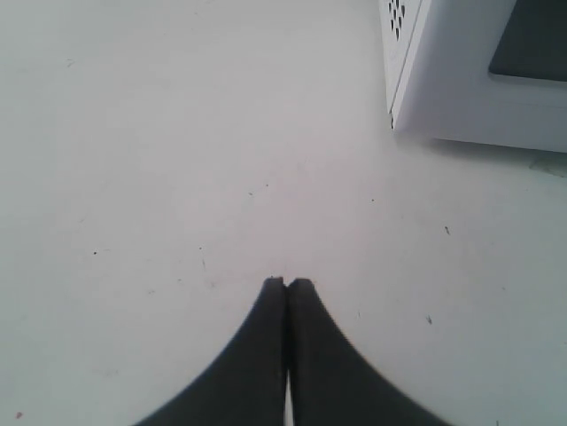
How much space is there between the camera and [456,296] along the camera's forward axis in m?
0.277

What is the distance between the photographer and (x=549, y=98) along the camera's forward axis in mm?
322

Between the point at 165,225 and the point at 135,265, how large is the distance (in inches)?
1.48

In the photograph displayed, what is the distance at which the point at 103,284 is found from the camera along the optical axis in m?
0.278

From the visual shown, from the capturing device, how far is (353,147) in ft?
1.271

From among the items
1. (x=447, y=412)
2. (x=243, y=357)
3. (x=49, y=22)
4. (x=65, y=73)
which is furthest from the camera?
(x=49, y=22)

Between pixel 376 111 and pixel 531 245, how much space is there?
0.187 metres

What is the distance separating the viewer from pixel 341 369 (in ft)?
0.244

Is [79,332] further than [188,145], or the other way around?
[188,145]

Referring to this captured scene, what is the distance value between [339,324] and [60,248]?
0.632 feet

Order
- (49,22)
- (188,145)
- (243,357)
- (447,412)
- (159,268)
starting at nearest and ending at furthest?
(243,357), (447,412), (159,268), (188,145), (49,22)

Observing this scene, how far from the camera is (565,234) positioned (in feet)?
1.048

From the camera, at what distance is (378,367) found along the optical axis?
244mm

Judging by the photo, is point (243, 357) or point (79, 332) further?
point (79, 332)

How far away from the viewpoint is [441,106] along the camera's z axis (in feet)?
1.050

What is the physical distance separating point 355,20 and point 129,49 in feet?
0.966

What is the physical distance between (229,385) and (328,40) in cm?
52.8

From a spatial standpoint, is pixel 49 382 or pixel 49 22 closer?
pixel 49 382

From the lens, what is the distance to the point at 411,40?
0.322 meters

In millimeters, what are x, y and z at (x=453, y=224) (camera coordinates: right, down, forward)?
(126, 23, 322)

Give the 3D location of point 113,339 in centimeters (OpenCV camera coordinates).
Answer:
(-9.6, 8.4, 25.2)

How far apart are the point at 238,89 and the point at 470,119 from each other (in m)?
0.230

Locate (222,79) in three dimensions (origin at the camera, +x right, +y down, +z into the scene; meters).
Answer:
(-0.063, -0.122, 0.467)
